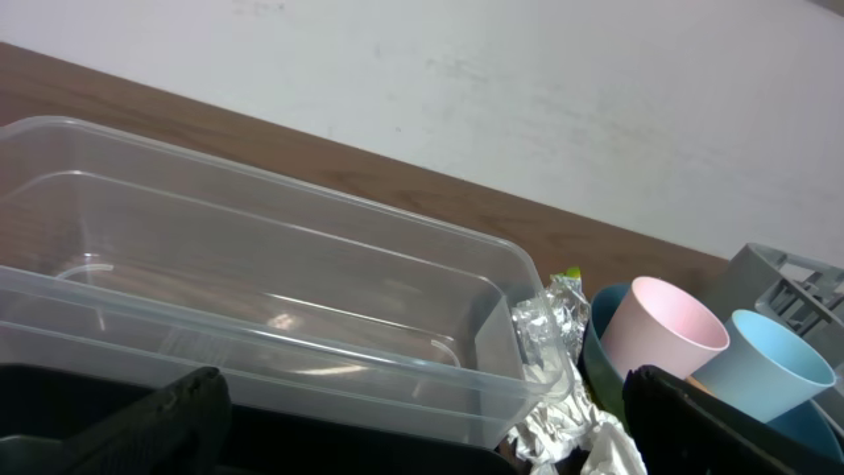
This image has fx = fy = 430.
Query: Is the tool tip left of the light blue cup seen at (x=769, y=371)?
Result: yep
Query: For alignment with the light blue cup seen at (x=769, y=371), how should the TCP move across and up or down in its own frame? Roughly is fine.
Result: right by 25 cm, down by 15 cm
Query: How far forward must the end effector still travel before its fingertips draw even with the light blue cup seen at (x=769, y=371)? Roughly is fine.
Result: 17 cm
